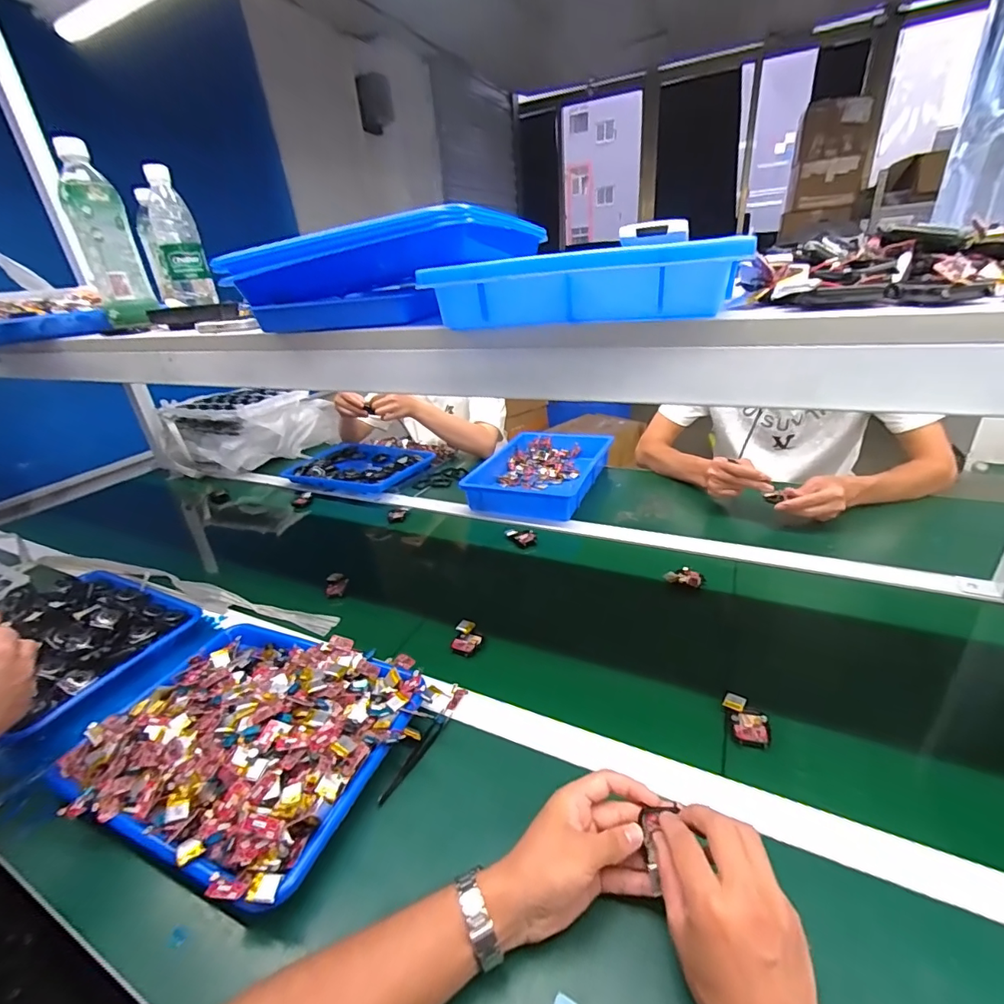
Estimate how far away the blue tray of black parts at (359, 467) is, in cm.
124.6
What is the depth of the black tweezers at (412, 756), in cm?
51.5
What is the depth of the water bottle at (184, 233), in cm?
79.1
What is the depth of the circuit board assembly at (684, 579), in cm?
74.3
